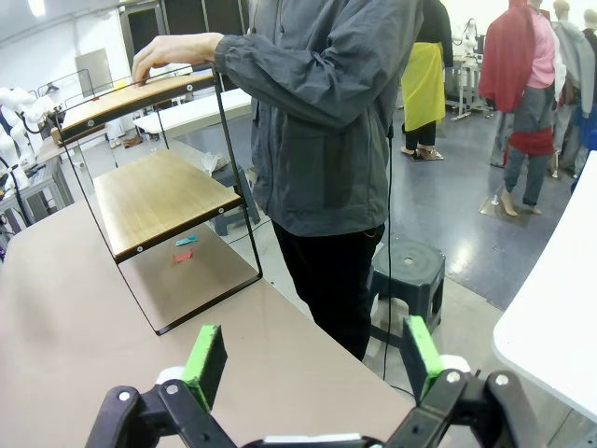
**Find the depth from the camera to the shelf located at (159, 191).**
55.0 cm

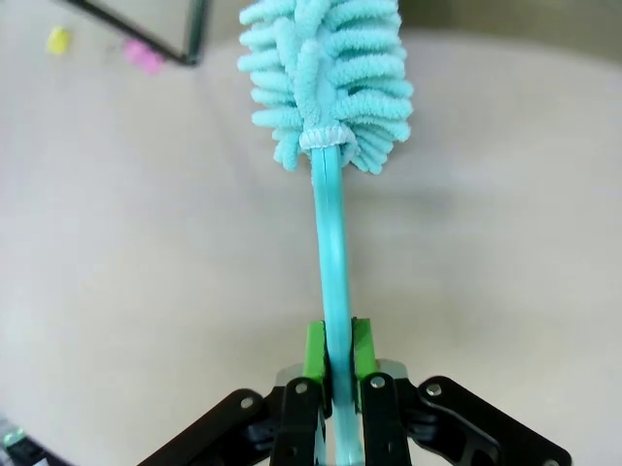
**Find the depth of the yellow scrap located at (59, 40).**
22.3 cm

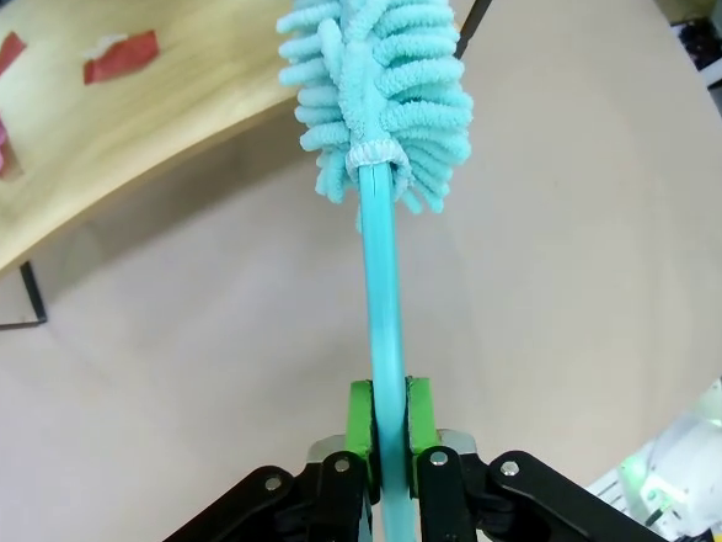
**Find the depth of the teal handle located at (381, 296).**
12.9 cm

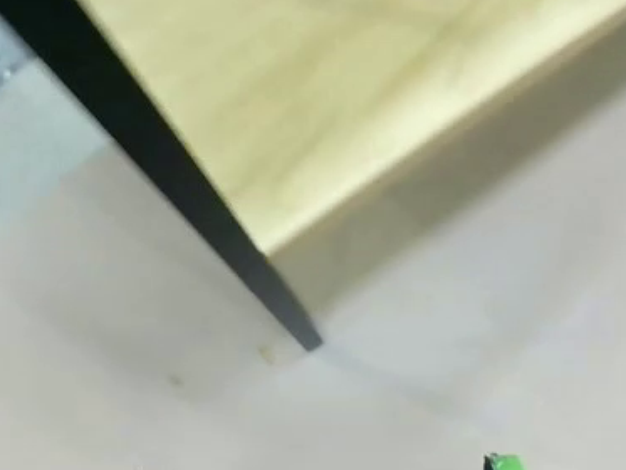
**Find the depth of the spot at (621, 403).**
31.0 cm

